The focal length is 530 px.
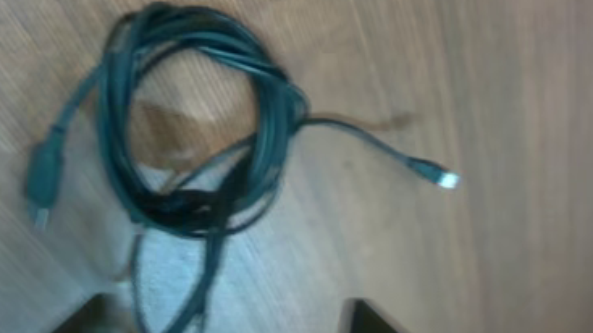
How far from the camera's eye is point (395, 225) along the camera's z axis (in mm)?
350

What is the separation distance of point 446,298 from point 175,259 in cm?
23.5

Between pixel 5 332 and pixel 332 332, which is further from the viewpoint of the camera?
pixel 332 332

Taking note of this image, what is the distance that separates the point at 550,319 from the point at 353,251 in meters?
0.283

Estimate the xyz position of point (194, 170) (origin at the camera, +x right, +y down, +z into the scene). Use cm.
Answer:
(-5.1, 0.2, 25.5)

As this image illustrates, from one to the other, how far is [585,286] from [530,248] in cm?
12.4

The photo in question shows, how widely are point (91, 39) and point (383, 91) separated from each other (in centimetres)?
15.9

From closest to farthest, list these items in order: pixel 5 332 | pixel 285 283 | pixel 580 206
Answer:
1. pixel 5 332
2. pixel 285 283
3. pixel 580 206

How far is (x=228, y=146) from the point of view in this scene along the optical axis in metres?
0.258

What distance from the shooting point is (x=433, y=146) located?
33.3cm

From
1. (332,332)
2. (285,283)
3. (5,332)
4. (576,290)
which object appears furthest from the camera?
(576,290)

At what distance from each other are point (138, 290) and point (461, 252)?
0.241 metres

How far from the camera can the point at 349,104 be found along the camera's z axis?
285 millimetres

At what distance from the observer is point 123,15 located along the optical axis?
20.4 centimetres

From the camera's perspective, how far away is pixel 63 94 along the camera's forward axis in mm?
206

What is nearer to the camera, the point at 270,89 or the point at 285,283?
the point at 270,89

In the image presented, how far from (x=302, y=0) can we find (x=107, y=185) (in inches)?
4.92

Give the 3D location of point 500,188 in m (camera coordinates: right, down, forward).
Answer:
(0.141, 0.015, 0.388)

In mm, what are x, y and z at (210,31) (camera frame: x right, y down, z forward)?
(-37, -58, 220)

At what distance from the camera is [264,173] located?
26.3 cm

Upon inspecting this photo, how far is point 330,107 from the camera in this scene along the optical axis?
0.279 metres

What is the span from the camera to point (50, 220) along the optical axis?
0.750 feet

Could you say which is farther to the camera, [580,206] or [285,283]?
[580,206]
